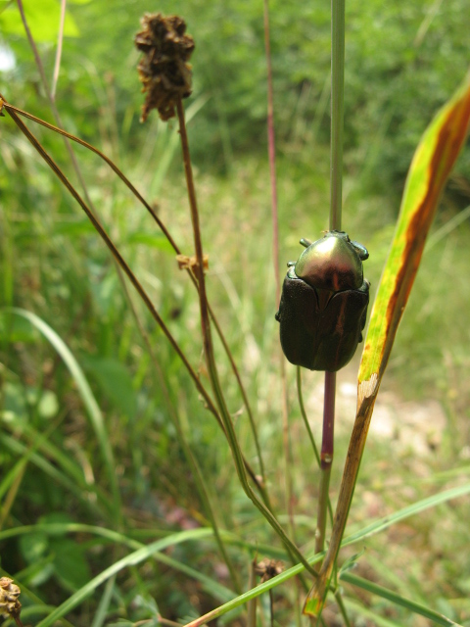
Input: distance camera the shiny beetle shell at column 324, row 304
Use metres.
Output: 0.113 m
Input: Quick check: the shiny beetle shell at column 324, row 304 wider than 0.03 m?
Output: no
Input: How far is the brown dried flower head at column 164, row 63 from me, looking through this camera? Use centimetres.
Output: 12.0 cm
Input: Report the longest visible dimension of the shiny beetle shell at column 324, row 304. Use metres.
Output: 0.020 m
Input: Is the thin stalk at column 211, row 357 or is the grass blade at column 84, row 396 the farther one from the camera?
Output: the grass blade
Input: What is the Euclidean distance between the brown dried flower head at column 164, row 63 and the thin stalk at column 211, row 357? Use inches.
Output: 1.8 in
